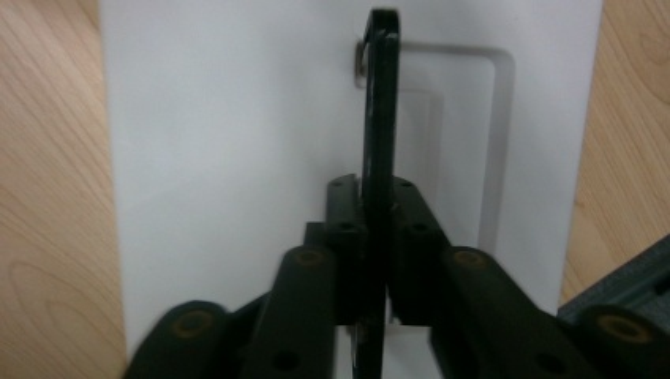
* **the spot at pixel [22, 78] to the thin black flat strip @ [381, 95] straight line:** 141 millimetres
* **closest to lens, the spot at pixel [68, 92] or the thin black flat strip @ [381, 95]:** The thin black flat strip @ [381, 95]
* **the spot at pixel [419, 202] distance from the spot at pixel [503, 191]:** 71 millimetres
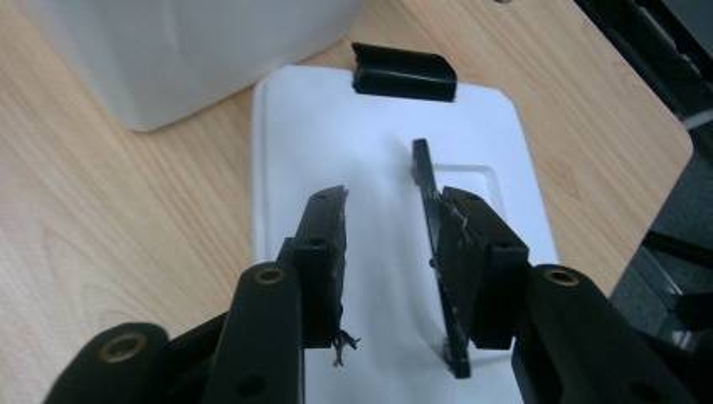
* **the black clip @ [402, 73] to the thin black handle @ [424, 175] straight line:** 73 millimetres
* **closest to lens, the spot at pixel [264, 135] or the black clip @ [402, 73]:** The spot at pixel [264, 135]
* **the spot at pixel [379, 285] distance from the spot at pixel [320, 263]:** 113 millimetres
